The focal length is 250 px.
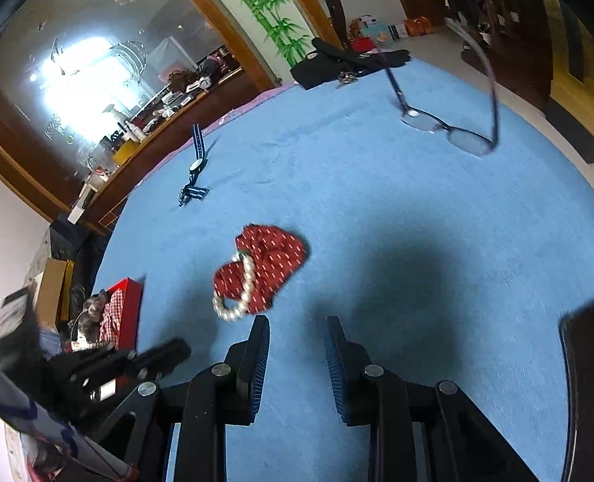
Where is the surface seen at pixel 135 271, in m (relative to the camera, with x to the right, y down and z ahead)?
(-0.294, 0.050, 0.379)

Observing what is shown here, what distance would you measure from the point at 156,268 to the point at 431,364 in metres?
0.376

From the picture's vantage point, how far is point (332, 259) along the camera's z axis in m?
0.208

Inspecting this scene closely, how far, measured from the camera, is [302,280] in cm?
21.0

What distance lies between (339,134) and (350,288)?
21.7 centimetres

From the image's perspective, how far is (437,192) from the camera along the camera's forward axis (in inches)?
7.61

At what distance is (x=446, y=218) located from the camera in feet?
0.579

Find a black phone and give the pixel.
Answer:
[590, 363]

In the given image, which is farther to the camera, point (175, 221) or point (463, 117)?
point (175, 221)

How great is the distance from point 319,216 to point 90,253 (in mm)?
1369

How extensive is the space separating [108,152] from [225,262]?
93.1 cm

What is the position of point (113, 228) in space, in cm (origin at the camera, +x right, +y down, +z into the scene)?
(-100.1, -8.6, 108.3)

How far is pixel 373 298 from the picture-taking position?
0.565 ft

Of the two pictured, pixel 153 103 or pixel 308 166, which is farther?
pixel 153 103

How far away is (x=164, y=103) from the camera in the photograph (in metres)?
0.706

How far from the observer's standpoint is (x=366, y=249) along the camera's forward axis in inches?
7.80

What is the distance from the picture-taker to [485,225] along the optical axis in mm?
155

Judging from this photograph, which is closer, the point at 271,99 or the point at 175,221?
the point at 175,221
